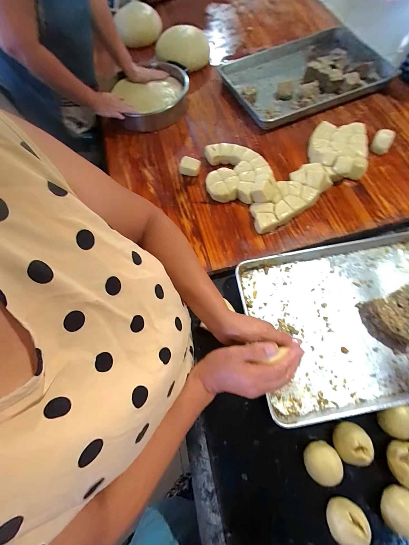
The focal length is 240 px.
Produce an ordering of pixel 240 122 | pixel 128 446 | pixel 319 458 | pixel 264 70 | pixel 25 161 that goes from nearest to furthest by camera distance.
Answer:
pixel 25 161 → pixel 128 446 → pixel 319 458 → pixel 240 122 → pixel 264 70

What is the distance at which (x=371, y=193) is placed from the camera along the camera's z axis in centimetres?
75.0

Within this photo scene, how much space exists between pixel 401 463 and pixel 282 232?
0.590 m

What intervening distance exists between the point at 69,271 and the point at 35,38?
2.808 feet

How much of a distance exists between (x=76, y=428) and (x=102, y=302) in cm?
10.5

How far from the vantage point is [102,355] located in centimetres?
23.5

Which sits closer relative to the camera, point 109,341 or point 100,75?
point 109,341

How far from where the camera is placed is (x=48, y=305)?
0.199 m

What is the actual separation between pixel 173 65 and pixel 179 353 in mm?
1123

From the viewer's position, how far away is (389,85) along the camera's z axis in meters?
0.854

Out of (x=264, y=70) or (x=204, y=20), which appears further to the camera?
(x=204, y=20)

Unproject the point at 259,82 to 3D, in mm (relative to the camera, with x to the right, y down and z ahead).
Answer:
(227, -788, 978)

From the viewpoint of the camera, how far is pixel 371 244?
685mm

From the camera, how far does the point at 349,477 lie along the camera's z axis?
52.2 centimetres

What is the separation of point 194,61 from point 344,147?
0.968 m

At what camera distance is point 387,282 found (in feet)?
2.215

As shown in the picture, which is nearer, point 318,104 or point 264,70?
point 318,104

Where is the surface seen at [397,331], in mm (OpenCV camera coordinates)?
(475, 145, 579)

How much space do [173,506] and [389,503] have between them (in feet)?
2.144

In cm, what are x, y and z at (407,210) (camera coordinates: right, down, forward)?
(63.8, -19.5, 74.2)

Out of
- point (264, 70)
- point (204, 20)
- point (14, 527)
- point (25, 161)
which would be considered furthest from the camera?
point (204, 20)

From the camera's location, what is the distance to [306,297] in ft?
2.160

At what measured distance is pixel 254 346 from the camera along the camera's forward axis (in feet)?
1.075
